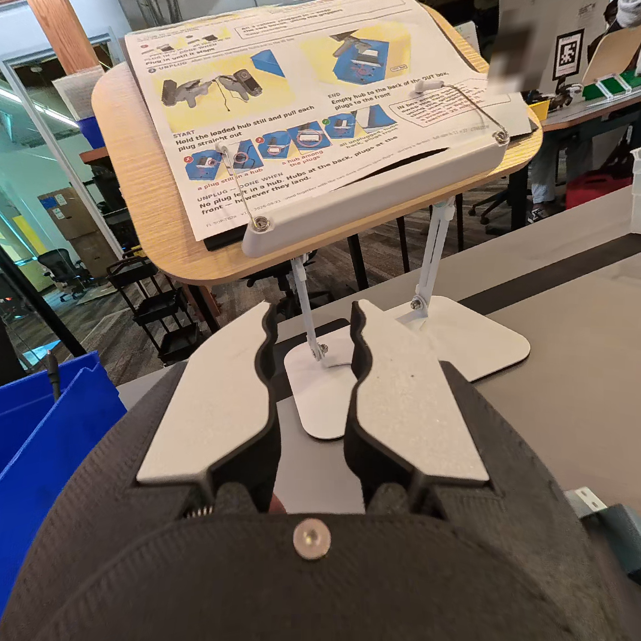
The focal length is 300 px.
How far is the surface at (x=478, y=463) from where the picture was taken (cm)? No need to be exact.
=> Around 6 cm.
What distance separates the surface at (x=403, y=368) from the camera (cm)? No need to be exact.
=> Estimated at 9 cm.
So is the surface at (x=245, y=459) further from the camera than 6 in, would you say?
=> No
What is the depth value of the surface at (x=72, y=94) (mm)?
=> Close to 1099 mm.
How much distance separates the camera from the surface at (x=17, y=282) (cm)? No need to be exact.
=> Maybe 123 cm.
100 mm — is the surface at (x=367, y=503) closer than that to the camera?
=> No
